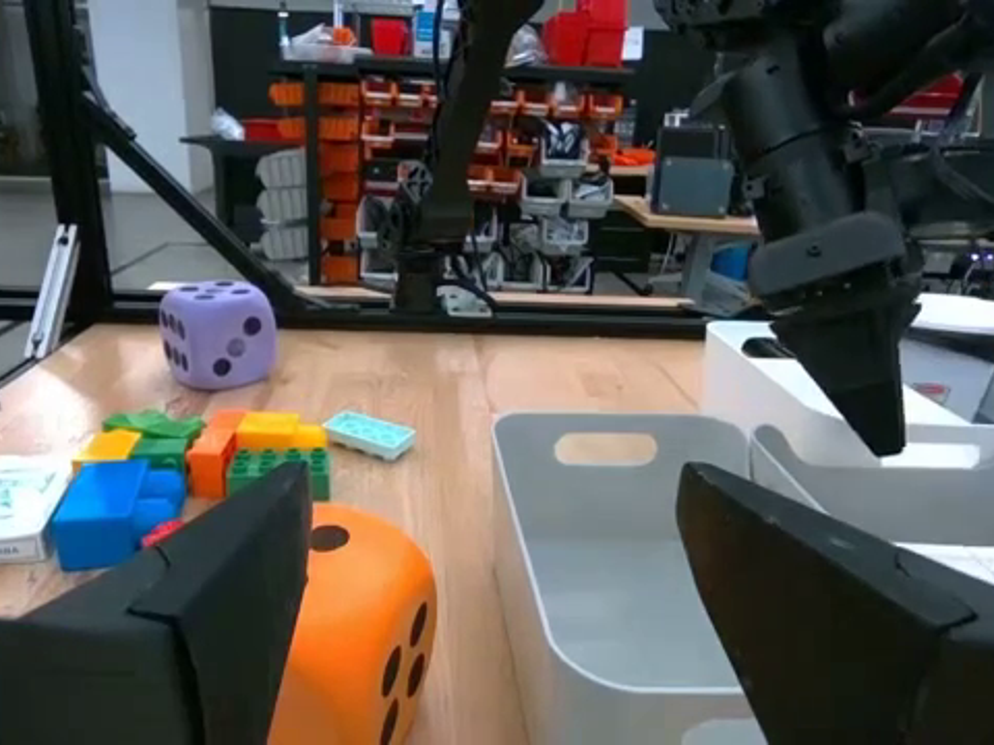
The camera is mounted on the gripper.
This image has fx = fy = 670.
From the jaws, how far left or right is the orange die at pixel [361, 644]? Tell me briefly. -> About 0.035 m left, I think.
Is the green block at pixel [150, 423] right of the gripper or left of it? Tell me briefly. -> For the green block at pixel [150, 423], it's left.
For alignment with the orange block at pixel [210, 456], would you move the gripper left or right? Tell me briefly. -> The orange block at pixel [210, 456]? left.
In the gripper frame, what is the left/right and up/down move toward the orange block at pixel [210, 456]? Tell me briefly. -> Go 0.150 m left and 0.134 m down.
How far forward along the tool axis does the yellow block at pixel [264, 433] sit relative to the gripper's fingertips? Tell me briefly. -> That'd be 0.302 m.
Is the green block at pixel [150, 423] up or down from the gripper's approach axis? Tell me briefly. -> Go down.
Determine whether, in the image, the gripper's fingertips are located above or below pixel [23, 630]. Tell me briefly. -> In the image, the gripper's fingertips are above pixel [23, 630].
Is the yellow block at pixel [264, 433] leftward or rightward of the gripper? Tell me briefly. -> I'd say left.
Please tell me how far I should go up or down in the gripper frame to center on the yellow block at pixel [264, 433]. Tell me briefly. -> Go 0.133 m down.
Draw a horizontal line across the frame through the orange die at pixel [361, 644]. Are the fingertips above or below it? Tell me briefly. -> The fingertips appear above the orange die at pixel [361, 644] in the frame.
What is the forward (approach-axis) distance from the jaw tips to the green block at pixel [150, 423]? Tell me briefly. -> 0.309 m.
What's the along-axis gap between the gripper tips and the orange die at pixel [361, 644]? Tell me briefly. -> Estimated 0.077 m.
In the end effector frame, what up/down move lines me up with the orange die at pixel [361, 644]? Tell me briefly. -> 0.102 m down.
